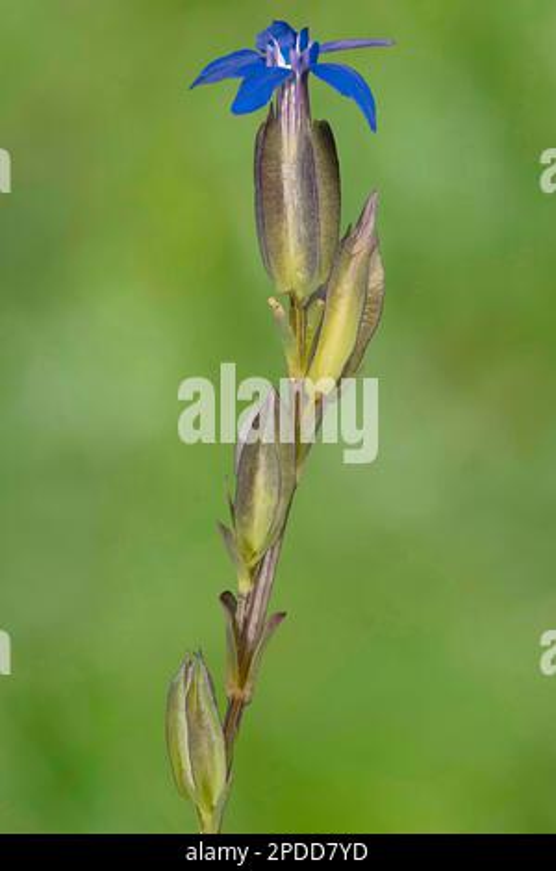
Question: what depth is the blue flower at (290,65) at
Report lengths in inches. Roughly is fine. Tell me briefly.
Answer: Maybe 8 inches.

Question: Counting whichever dimension is longest, which is bigger, the blue flower at (290,65) or the flowering plant at (312,354)? Tell me briefly.
Answer: I think the flowering plant.

